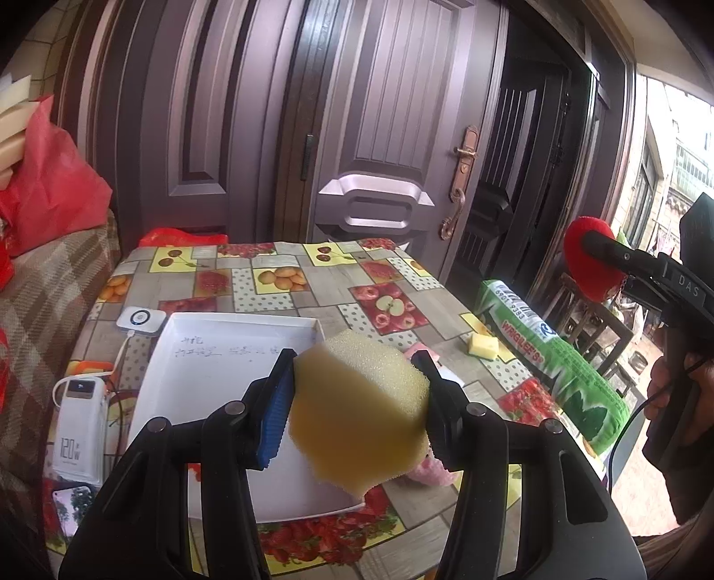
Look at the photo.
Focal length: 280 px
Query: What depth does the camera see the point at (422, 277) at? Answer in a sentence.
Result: The point at (422, 277) appears at a camera distance of 0.709 metres.
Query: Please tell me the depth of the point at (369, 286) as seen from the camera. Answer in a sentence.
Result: From the look of it, the point at (369, 286) is 0.644 metres from the camera.
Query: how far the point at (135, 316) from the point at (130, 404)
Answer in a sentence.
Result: The straight-line distance between the point at (135, 316) and the point at (130, 404) is 0.179 metres.
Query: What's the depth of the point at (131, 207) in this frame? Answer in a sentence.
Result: Relative to the camera, the point at (131, 207) sits at a depth of 0.649 metres.
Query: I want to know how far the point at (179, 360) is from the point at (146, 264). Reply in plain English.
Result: Straight-line distance, the point at (179, 360) to the point at (146, 264): 0.330 metres.
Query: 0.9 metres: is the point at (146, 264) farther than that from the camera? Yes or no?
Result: no
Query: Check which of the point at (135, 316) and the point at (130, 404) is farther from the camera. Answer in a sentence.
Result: Out of the point at (135, 316) and the point at (130, 404), the one further from the camera is the point at (135, 316).
